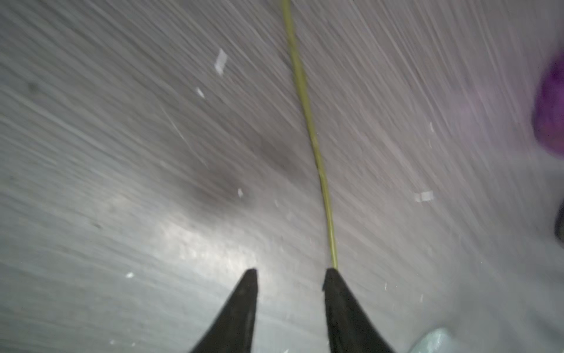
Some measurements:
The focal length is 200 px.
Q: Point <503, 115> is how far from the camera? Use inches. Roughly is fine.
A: 7 in
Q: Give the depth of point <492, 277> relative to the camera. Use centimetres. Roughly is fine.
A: 26 cm
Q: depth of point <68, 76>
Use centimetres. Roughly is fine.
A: 8 cm
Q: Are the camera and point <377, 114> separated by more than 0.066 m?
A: yes
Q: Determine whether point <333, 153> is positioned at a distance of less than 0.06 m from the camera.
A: no
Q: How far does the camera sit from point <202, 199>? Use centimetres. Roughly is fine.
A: 11 cm
